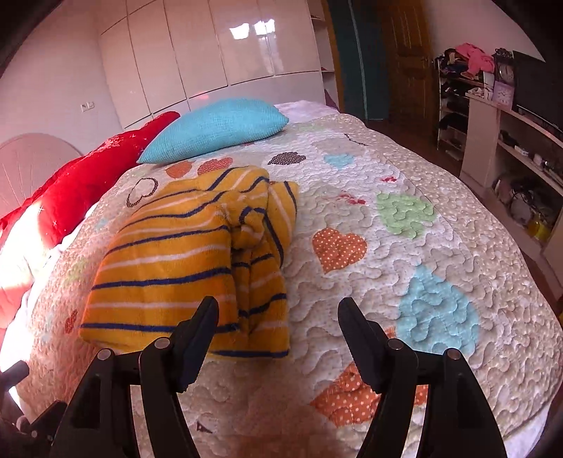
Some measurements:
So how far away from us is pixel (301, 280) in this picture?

The camera is 194 millimeters from pixel (301, 280).

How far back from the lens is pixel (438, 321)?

Its depth is about 130 millimeters.

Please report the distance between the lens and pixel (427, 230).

Estimated at 198 millimeters.

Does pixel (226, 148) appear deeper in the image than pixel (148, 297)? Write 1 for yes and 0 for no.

1

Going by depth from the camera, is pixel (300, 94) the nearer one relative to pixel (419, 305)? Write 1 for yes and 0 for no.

0

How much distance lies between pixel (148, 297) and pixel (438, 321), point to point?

The distance is about 238 millimeters.

